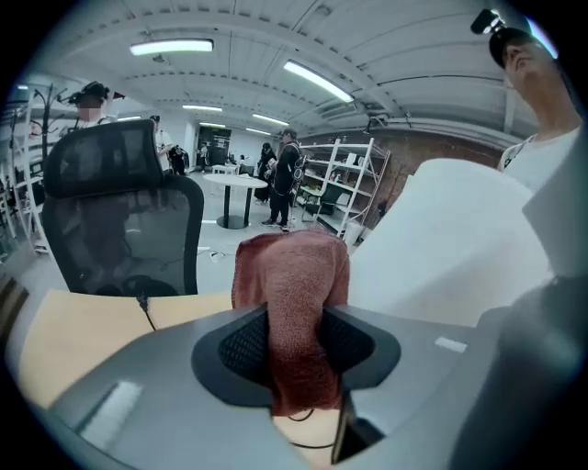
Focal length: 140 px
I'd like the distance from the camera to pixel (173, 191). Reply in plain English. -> Its depth is about 0.27 metres.
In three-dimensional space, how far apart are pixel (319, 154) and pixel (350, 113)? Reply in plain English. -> About 2.06 metres.
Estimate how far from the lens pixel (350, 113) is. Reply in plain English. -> Depth: 2.30 metres.
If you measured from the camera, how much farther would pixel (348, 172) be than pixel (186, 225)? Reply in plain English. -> Roughly 2.98 metres.
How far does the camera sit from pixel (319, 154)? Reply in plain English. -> 4.33 metres, roughly.
